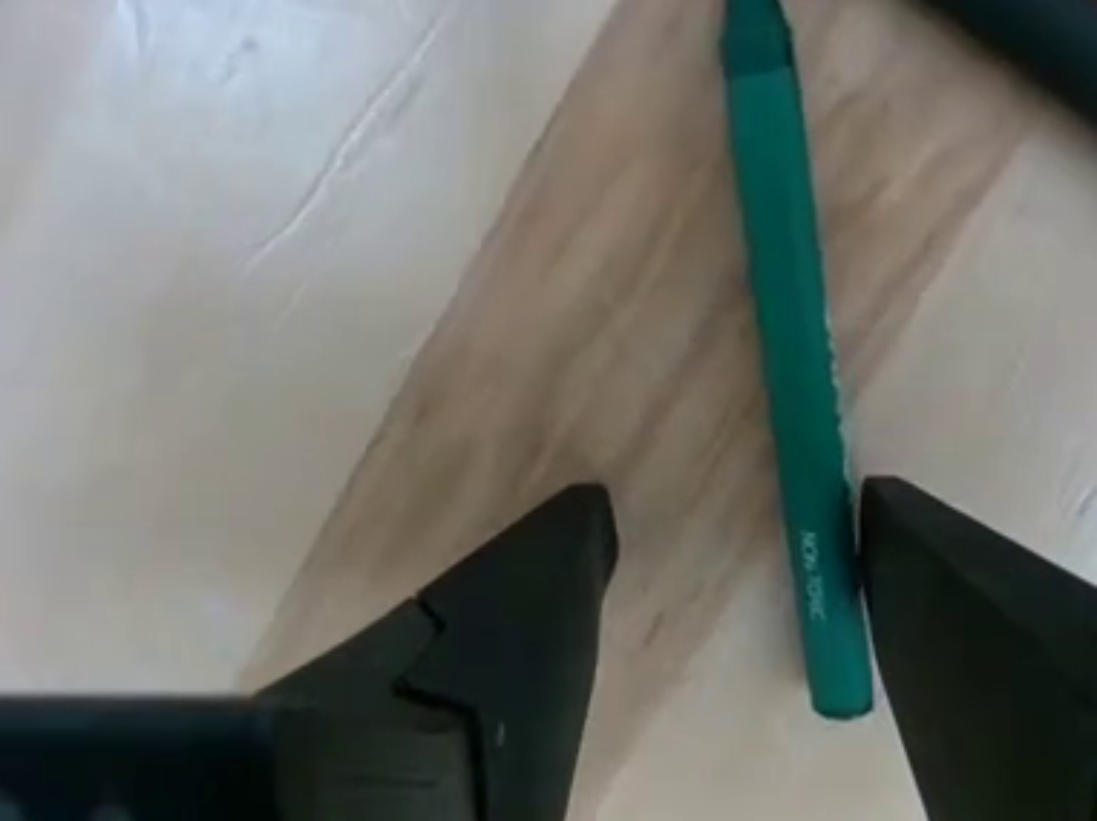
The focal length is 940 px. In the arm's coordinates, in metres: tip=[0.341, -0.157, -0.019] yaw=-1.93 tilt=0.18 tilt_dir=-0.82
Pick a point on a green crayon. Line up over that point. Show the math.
Green crayon: at (787, 301)
Going straight down, the gripper lands at: (734, 526)
Error right in the picture ≈ 0.002 m
Error up in the picture ≈ 0.029 m
Picture right, in the arm's axes = (cos(yaw), sin(yaw)) = (cos(-1.93), sin(-1.93)) = (-0.352, -0.936)
Picture up, in the arm's axes = (-sin(yaw), cos(yaw)) = (0.936, -0.352)
Move = error right × picture right + error up × picture up = 0.002 × (-0.352, -0.936) + 0.029 × (0.936, -0.352) = (0.026, -0.012) m
New position = tip + move = (0.341, -0.157) + (0.026, -0.012) = (0.367, -0.169) m
Distance to move = √(0.026² + (-0.012)²) = 0.029 m
Lined up before the move (within 0.02 m)? 0.029 ≥ 0.02, so no
